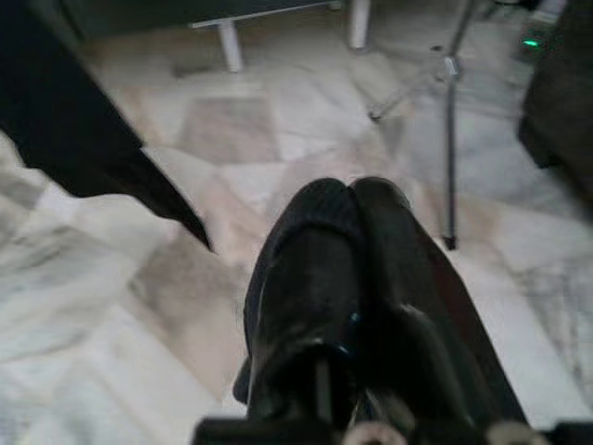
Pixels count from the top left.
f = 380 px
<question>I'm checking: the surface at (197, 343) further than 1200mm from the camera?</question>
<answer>no</answer>
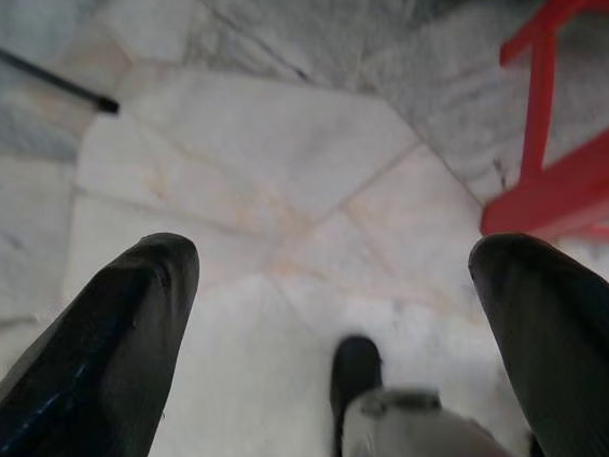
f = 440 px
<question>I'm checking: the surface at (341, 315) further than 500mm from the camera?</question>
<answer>yes</answer>
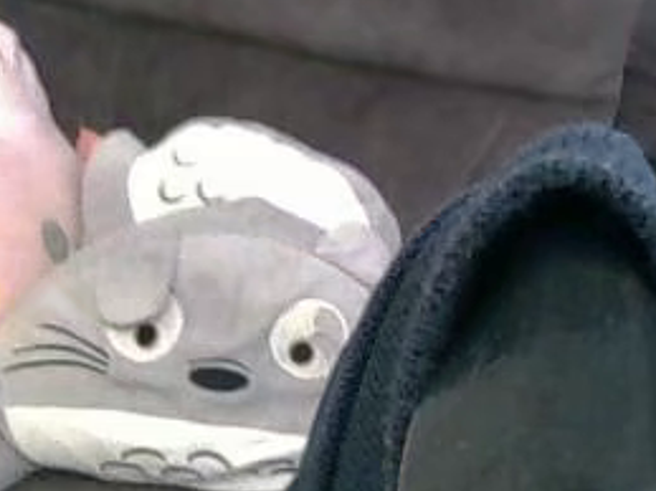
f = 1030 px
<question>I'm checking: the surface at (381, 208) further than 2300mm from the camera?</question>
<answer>no</answer>
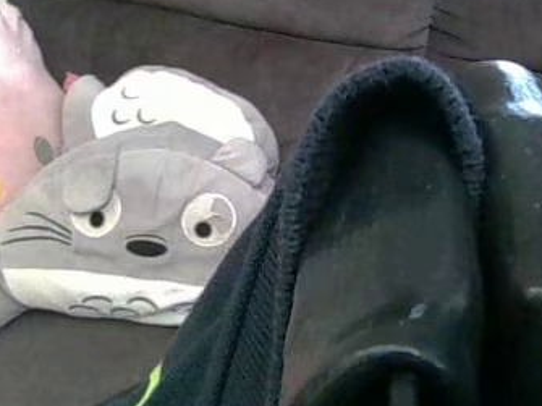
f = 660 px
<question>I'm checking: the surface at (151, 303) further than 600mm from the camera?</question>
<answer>yes</answer>
